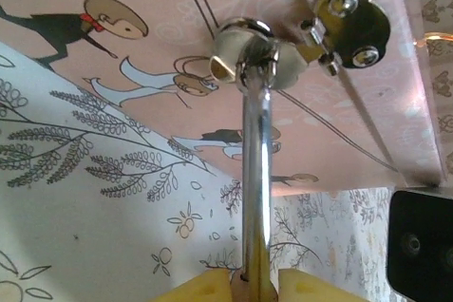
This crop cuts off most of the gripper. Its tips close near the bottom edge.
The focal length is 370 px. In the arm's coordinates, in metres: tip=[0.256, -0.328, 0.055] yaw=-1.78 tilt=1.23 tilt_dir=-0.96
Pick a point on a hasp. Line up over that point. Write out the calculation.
Hasp: at (242, 40)
Going straight down, the gripper lands at: (136, 288)
Offset right in the image ≈ -0.029 m (measured in the arm's xy plane; from this camera angle, the point appears right of the landing spot)
Offset up in the image ≈ 0.052 m
Image right, in the arm's axes = (cos(yaw), sin(yaw)) = (cos(-1.78), sin(-1.78)) = (-0.208, -0.978)
Image up, in the arm's axes = (-sin(yaw), cos(yaw)) = (0.978, -0.208)
Move = offset right · image right + offset up · image up = -0.029 · (-0.208, -0.978) + 0.052 · (0.978, -0.208) = (0.057, 0.018) m
Target = tip + move = (0.256, -0.328) + (0.057, 0.018) = (0.313, -0.310) m
Length of the move = √(0.057² + 0.018²) = 0.060 m
Already lined up (within 0.02 m)? 0.060 ≥ 0.02, so no
